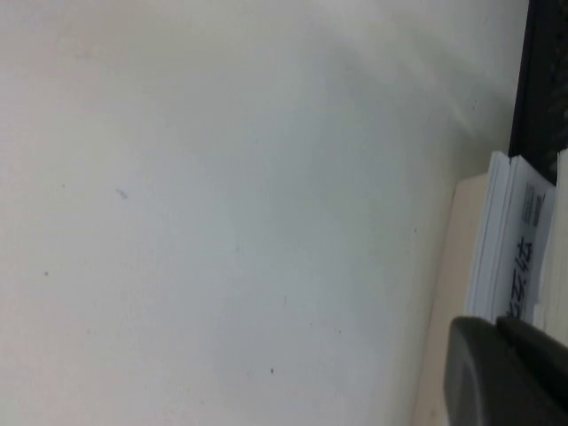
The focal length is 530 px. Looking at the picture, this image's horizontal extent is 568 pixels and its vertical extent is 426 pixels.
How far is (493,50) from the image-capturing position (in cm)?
42.9

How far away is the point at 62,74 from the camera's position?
24.1 cm

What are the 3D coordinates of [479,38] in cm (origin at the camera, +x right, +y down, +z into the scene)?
(15.5, -14.2, 42.2)

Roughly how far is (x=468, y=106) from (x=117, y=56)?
260mm

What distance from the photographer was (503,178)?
0.328 metres

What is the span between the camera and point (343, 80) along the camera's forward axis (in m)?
0.343

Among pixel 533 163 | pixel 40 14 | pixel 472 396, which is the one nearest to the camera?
pixel 472 396

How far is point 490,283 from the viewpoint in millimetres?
303

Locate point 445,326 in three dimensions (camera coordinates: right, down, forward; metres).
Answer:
(0.100, 0.064, 0.326)

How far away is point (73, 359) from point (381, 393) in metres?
0.177

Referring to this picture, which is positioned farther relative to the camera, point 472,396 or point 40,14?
point 40,14

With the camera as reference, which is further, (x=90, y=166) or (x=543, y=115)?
(x=543, y=115)

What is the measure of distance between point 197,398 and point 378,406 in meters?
0.115

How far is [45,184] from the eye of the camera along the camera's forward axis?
23.0cm

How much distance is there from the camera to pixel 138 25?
0.266m

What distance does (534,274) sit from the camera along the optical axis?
315mm

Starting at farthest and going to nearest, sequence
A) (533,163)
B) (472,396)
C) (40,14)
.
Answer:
(533,163)
(40,14)
(472,396)

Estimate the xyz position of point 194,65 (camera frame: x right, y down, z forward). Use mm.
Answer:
(-45, -81, 281)

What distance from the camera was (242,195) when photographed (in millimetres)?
287

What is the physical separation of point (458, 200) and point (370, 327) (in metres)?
0.108

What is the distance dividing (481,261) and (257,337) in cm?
13.4

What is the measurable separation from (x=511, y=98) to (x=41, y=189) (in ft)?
1.172
